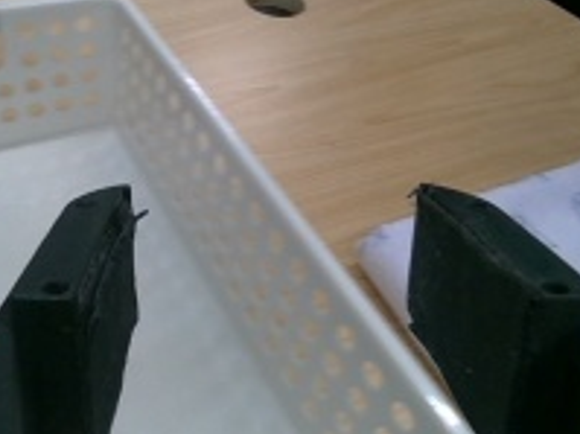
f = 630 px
Let me know the depth of the spot at pixel <511, 71>. Answer: Around 19.3 inches.
Checking: how far is the spot at pixel <418, 74> from my camera right now? Answer: Around 18.3 inches.
Estimate the real-world distance between the spot at pixel <418, 74> and the spot at pixel <578, 304>. Answer: Around 16.2 inches.
Is the spot at pixel <578, 304> nearer than 1.7 inches to the camera or not? Yes or no? Answer: No.
What's the camera depth reading for the spot at pixel <167, 429>? Answer: Around 9.7 inches.
Where along the depth axis is the spot at pixel <187, 147>, counting from the camera? Answer: Around 10.9 inches.
What's the range from the camera to the spot at pixel <435, 161>? Answer: Around 15.6 inches.
Depth to the spot at pixel <30, 313>, please. Answer: Around 2.7 inches.
